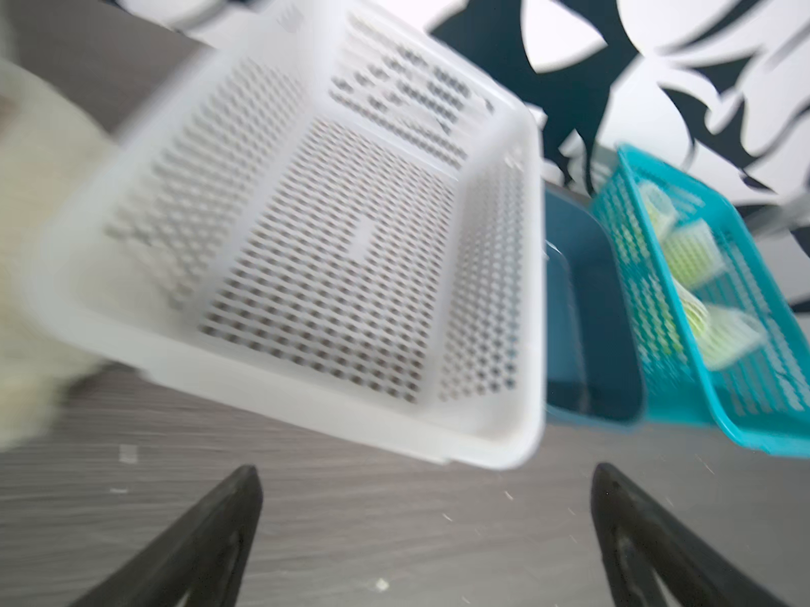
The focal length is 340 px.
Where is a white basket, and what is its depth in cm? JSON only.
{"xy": [296, 254], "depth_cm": 29.9}
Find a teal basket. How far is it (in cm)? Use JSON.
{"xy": [770, 400], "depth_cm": 43.5}
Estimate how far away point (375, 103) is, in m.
0.37
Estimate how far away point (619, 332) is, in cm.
36.1
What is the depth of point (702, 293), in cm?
52.7
